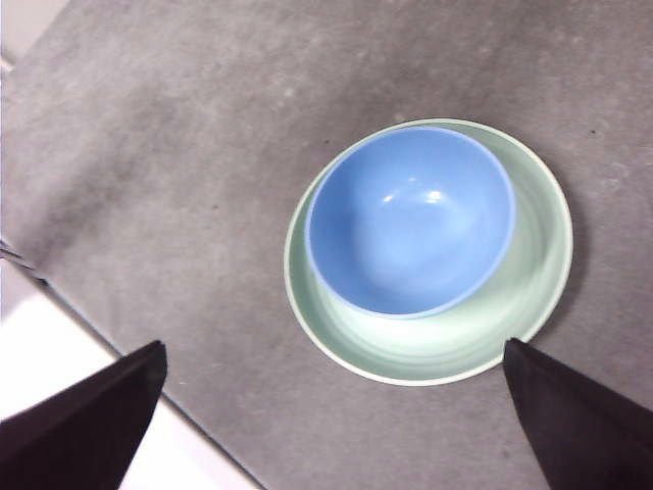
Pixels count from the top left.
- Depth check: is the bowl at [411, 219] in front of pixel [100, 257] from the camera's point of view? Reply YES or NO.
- YES
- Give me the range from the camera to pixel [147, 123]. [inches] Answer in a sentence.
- The depth of pixel [147, 123] is 20.0 in.
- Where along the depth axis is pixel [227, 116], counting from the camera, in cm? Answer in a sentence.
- From the viewpoint of this photo, pixel [227, 116] is 46.9 cm away.
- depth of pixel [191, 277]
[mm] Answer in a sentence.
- Pixel [191, 277] sits 408 mm from the camera.
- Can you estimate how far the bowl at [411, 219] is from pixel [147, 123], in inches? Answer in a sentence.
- distance from pixel [147, 123] to the bowl at [411, 219] is roughly 12.9 in
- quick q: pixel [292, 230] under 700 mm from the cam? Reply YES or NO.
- YES
